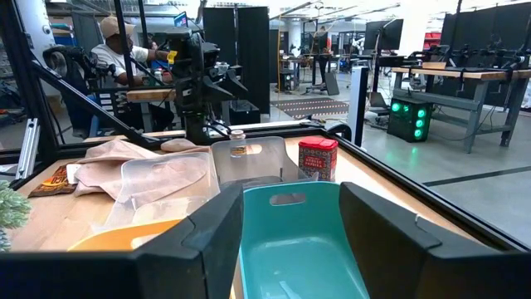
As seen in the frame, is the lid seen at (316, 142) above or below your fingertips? Above.
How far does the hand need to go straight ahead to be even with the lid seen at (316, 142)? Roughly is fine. Around 37 centimetres.
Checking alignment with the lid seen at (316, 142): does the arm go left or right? Right.
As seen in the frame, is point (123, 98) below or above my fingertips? Above.
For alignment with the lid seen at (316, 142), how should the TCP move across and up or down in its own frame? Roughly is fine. Right: 9 centimetres, down: 10 centimetres.
